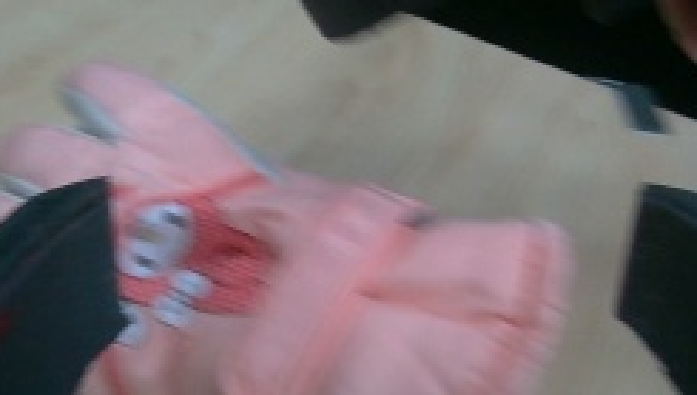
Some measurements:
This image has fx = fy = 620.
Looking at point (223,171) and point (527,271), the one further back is point (223,171).
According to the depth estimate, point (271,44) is 384 mm from the camera.
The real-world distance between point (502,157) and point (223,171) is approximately 182 mm.
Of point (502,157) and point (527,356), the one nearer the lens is point (527,356).
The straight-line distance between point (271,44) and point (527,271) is 275 mm.
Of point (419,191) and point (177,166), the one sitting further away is point (419,191).
